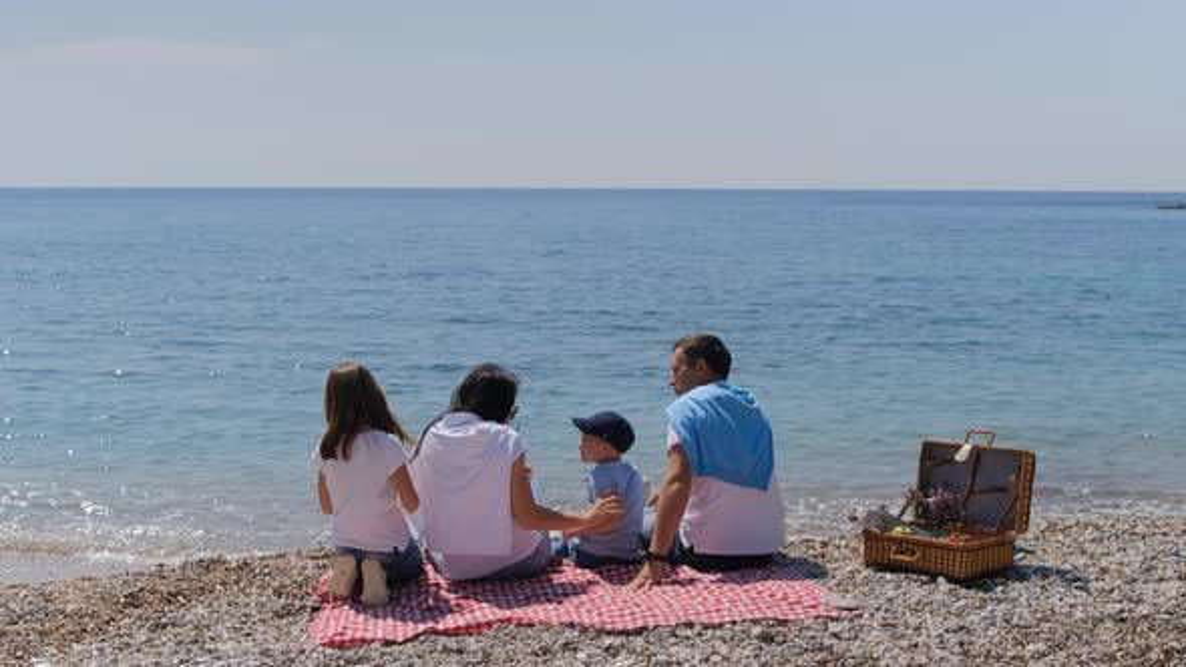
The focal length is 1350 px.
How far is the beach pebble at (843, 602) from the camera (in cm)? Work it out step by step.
Edges: (825, 599), (860, 606)
Real size ≈ 18.2 cm
Size in the image = √((860 − 825)² + (606 − 599)²) = 36 px
Distance from the camera = focal length × real size ÷ size in the image = 1350 × 18.2 ÷ 36 = 682.5 cm
